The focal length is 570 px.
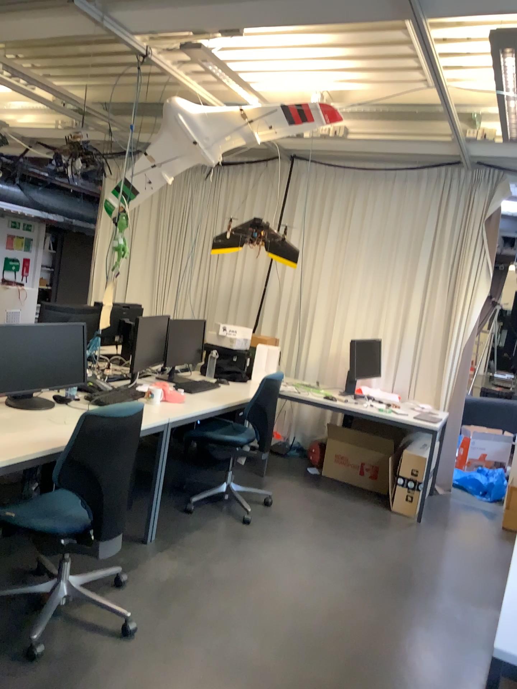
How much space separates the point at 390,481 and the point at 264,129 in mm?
2799

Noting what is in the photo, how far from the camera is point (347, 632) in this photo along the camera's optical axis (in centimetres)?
270

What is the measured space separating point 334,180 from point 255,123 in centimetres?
113

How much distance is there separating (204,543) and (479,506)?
2.68 meters

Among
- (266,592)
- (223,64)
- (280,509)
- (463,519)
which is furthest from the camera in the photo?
(463,519)

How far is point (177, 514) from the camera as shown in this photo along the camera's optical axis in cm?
373

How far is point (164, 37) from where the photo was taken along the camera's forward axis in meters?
3.32

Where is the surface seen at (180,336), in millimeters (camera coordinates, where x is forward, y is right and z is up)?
(4609, -637, 49)

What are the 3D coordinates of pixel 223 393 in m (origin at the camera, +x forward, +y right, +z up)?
(4.06, -0.26, -0.36)

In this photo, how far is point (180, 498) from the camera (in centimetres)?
394

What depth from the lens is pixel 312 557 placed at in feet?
11.2

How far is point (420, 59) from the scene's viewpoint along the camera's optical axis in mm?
3572

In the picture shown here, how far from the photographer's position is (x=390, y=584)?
127 inches

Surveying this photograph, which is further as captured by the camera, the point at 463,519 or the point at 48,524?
the point at 463,519

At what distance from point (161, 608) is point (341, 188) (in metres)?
3.57

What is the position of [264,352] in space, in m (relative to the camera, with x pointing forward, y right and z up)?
(4.98, 0.04, -0.09)

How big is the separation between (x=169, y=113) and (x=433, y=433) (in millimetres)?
3005

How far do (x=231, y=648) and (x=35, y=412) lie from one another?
1475mm

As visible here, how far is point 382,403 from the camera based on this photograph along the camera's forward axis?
4598mm

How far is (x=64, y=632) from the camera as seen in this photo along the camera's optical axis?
236 centimetres

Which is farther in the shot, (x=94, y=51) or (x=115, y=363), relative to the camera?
(x=115, y=363)

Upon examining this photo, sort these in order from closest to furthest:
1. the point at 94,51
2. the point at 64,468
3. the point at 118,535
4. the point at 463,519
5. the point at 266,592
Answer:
the point at 64,468 → the point at 118,535 → the point at 266,592 → the point at 94,51 → the point at 463,519

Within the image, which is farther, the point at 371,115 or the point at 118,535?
the point at 371,115
